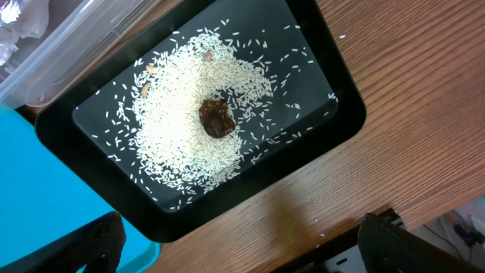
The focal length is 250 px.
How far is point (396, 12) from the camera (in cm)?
24.5
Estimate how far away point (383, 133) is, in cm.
29.5
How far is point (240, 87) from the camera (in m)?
0.259
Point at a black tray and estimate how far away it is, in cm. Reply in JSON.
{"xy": [333, 130], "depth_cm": 27.4}
